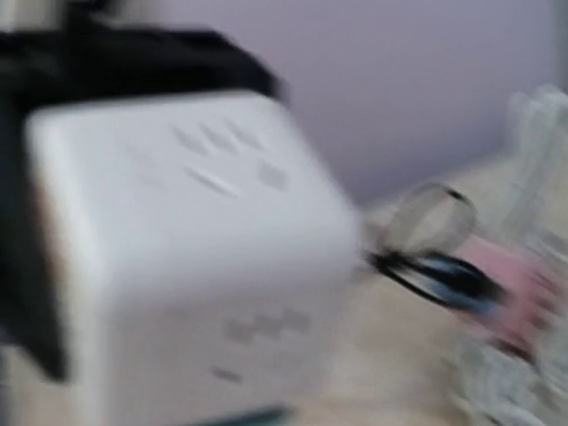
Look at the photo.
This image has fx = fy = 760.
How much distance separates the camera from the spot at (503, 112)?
860 mm
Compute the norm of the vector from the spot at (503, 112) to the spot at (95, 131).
768 mm
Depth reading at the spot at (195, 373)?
151 mm
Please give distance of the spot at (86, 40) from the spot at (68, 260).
99 mm
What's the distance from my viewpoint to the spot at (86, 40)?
214 mm
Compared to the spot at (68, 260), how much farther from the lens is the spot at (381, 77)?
647 mm
